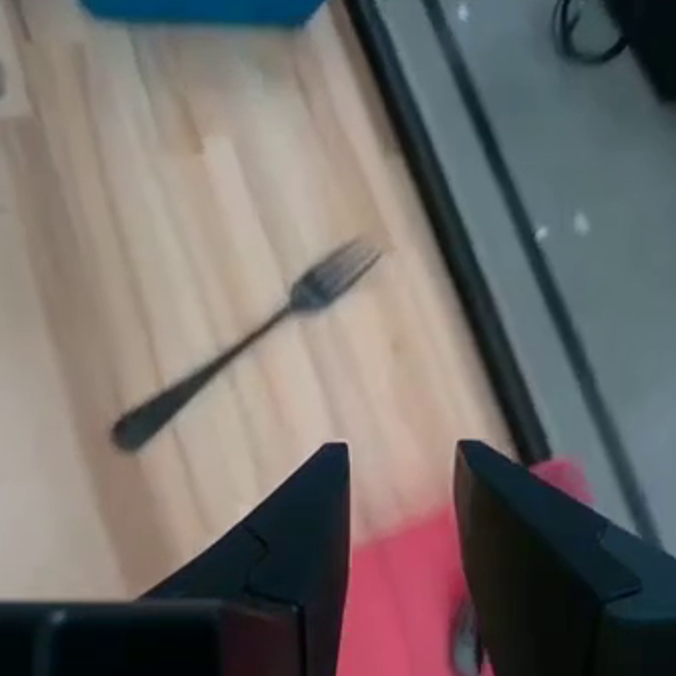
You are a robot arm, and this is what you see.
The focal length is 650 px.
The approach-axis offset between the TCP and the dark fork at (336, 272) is 13.2 inches.
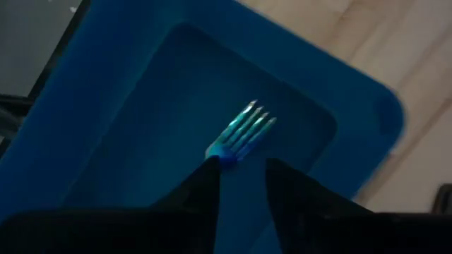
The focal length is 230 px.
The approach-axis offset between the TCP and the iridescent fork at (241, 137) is 2.9 inches.
